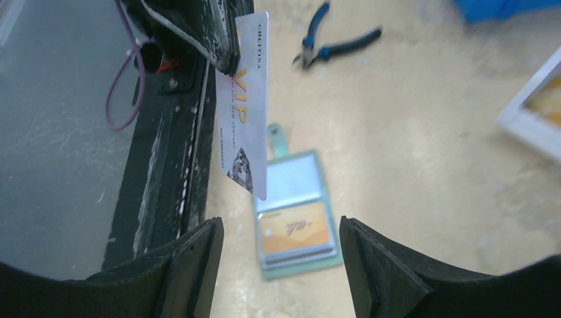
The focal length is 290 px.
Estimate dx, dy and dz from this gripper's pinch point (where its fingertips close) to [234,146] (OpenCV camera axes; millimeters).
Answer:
(-25, -44, 9)

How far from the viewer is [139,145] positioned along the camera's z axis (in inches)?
18.82

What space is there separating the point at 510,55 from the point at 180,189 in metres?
0.532

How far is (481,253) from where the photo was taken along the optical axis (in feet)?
1.089

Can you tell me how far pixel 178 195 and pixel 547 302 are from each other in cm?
44.3

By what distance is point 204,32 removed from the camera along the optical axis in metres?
0.145

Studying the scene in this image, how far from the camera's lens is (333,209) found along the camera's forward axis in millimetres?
385

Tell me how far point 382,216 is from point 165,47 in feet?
1.484

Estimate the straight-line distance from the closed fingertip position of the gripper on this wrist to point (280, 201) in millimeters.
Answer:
241

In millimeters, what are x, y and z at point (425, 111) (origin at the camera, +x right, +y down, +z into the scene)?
(202, -73, 413)

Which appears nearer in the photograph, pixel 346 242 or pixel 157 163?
pixel 346 242

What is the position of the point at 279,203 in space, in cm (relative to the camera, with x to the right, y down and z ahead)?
(-0.8, 5.5, 38.6)

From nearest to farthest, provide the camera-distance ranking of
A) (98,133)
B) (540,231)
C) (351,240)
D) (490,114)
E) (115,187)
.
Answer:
(351,240) < (540,231) < (490,114) < (115,187) < (98,133)

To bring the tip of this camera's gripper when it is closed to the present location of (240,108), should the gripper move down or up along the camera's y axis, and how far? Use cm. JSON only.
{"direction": "up", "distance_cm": 6.3}

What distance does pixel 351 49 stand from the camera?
1.551 feet

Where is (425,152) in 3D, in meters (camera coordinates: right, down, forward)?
(0.190, -0.014, 0.390)

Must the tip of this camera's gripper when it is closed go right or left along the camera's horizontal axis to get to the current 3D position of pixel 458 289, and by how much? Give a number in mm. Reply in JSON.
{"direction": "right", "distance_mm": 32}

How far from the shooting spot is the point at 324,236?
14.00 inches

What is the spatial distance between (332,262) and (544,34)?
1.507 feet

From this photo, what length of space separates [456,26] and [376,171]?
28.6 cm

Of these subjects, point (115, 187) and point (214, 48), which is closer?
point (214, 48)

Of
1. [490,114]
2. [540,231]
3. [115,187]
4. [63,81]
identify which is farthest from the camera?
[63,81]

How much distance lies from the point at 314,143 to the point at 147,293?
372 millimetres

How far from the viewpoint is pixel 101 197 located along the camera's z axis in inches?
17.80

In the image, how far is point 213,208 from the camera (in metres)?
0.419

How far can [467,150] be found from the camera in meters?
0.380

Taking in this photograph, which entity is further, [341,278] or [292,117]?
[292,117]
